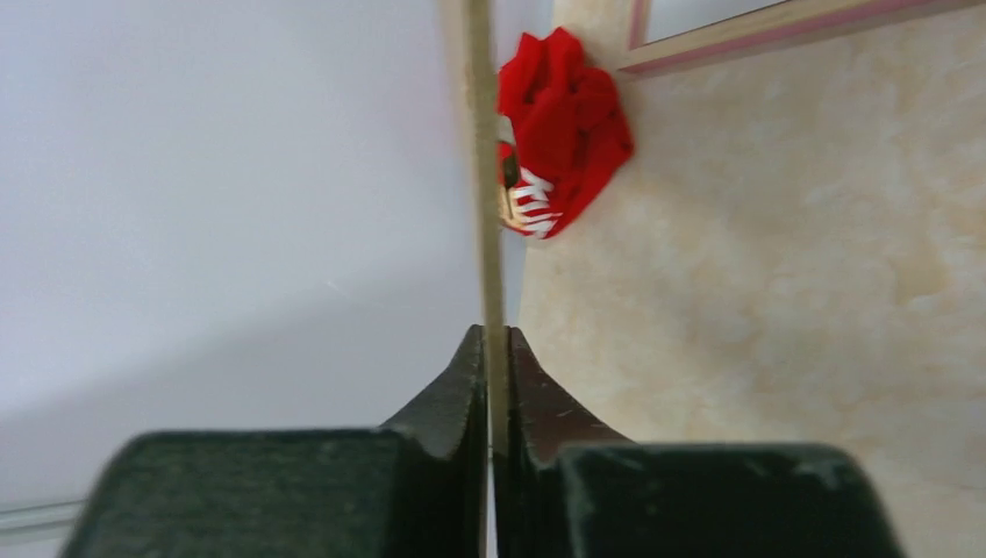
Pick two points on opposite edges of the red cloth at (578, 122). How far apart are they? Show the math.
True size ≈ 11.1 cm
Endpoints: (517, 142), (621, 109)
Size in pixels = √((621 − 517)² + (142 − 109)²) = 109 px
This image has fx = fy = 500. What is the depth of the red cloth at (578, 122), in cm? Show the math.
Depth = focal length × true size ÷ size in pixels = 500 × 11.1 ÷ 109 = 50.9 cm
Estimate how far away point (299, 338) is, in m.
0.63
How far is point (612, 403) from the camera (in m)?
0.52
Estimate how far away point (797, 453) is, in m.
0.03
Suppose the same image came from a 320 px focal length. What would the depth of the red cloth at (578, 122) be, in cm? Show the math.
Depth = focal length × true size ÷ size in pixels = 320 × 11.1 ÷ 109 = 32.6 cm
